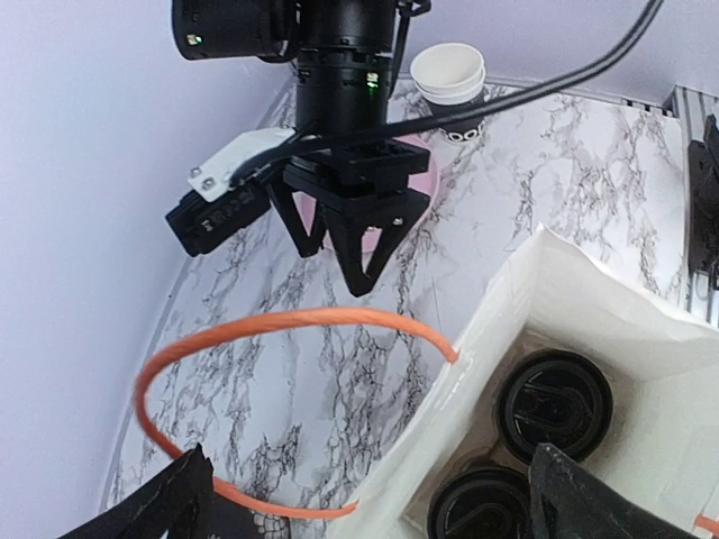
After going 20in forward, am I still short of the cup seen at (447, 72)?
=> no
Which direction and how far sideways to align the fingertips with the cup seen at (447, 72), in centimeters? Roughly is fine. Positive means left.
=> -10
